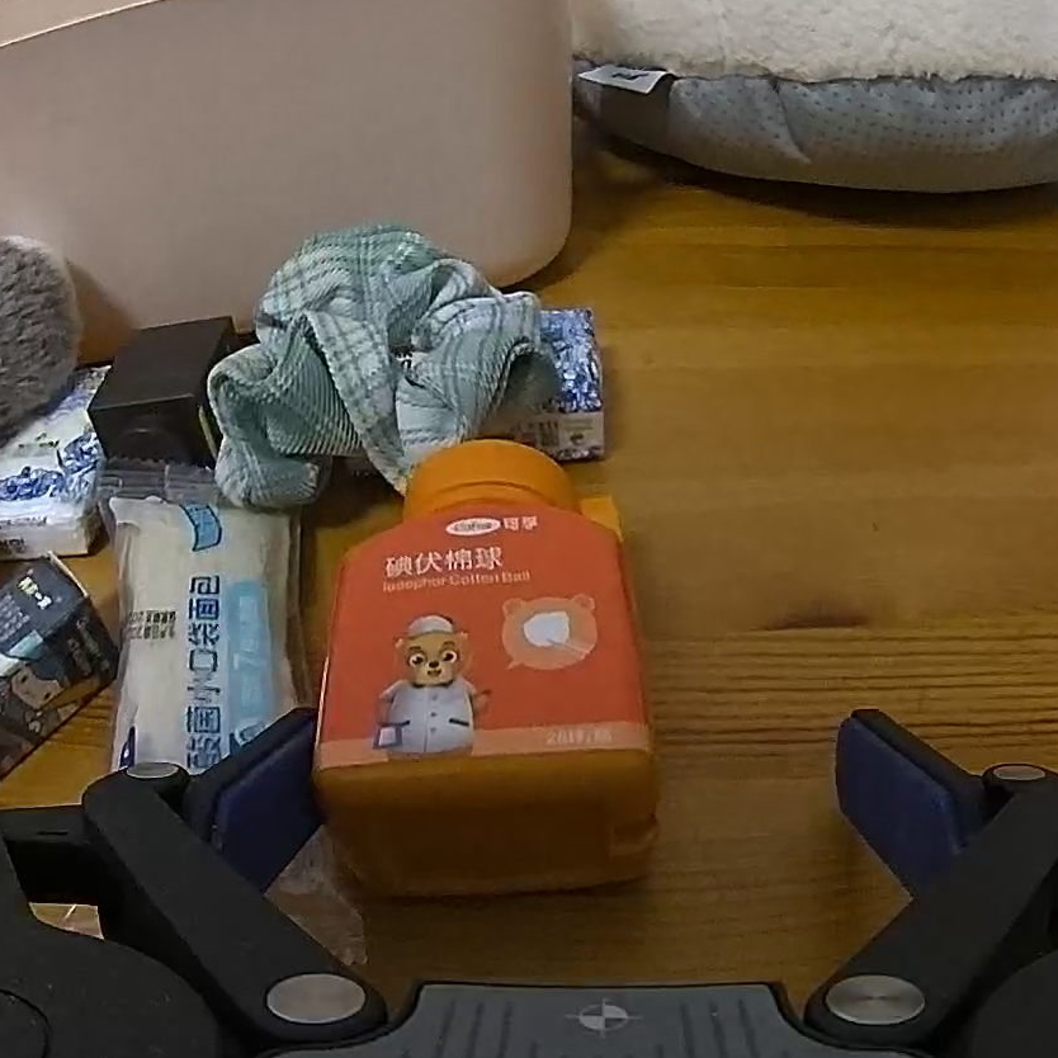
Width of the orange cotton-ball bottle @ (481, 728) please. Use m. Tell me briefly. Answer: Somewhere near 0.049 metres.
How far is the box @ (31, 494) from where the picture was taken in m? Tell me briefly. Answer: Somewhere near 0.218 metres.
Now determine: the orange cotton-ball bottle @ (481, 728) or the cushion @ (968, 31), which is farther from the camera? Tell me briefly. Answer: The cushion is more distant.
